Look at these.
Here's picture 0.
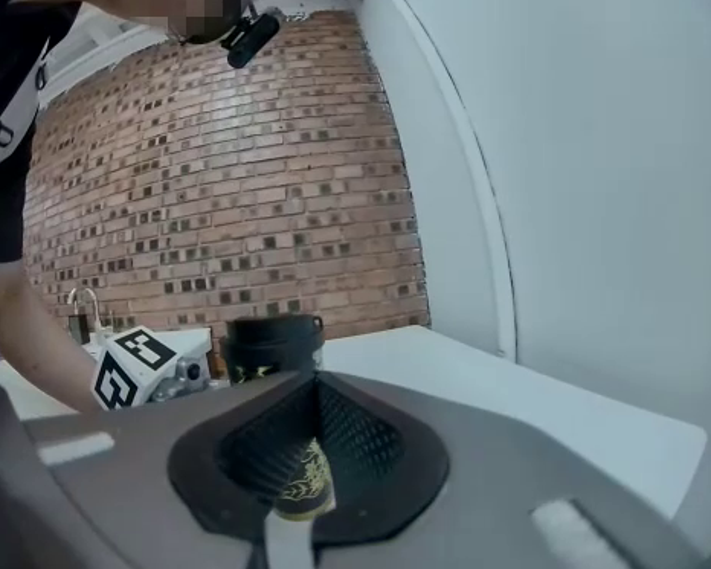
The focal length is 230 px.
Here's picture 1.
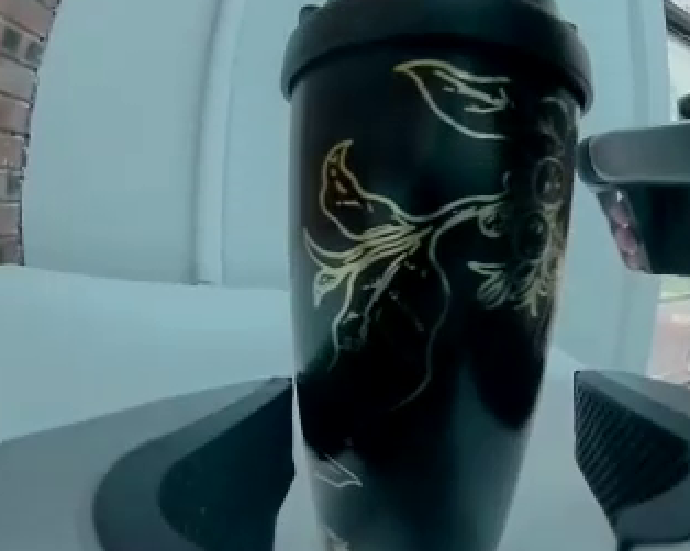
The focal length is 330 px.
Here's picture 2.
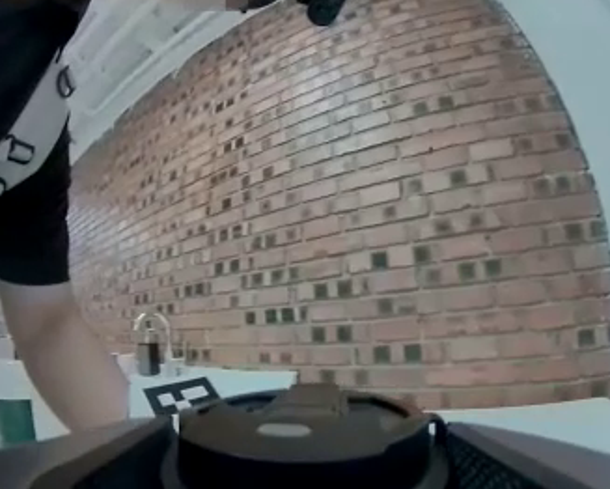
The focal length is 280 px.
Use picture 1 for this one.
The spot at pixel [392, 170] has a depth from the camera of 2 in.
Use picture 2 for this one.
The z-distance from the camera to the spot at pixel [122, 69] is 71 in.
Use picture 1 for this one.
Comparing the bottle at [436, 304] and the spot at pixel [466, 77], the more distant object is the bottle at [436, 304].
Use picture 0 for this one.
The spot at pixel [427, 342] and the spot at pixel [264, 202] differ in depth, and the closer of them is the spot at pixel [427, 342].
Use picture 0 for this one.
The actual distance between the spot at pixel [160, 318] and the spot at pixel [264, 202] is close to 24 in.
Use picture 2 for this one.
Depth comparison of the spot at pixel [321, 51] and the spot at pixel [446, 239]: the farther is the spot at pixel [321, 51].
